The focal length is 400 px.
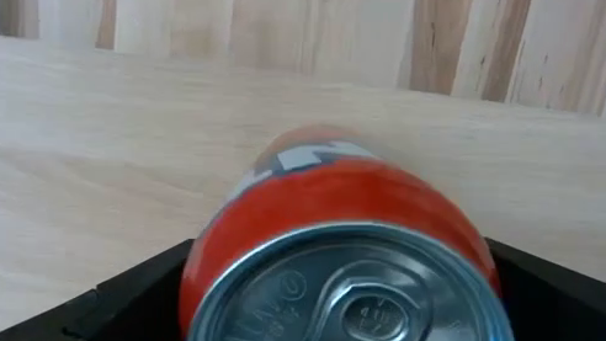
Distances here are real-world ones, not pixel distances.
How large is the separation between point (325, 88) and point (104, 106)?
98 millimetres

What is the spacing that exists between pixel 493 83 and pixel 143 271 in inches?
12.30

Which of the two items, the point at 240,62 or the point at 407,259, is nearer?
the point at 407,259

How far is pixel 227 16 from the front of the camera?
309mm

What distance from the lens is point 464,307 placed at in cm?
6.7

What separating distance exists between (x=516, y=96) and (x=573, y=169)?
15.7 cm

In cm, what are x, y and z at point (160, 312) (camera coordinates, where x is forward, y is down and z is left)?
(7.9, 2.9, 2.9)

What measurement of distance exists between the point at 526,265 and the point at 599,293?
0.049 ft

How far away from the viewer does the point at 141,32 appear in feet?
1.019

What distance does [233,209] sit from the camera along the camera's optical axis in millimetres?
74

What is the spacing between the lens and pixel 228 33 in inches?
12.24

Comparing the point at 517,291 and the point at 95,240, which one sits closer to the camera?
the point at 517,291

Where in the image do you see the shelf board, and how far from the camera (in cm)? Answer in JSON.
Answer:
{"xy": [54, 159], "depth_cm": 18.0}

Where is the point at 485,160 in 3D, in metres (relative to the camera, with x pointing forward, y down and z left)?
(0.180, -0.004, -0.083)

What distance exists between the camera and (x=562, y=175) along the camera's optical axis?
0.596 ft

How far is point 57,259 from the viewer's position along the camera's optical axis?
7.46 inches

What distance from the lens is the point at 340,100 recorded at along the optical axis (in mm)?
176

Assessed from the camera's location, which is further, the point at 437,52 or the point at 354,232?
the point at 437,52
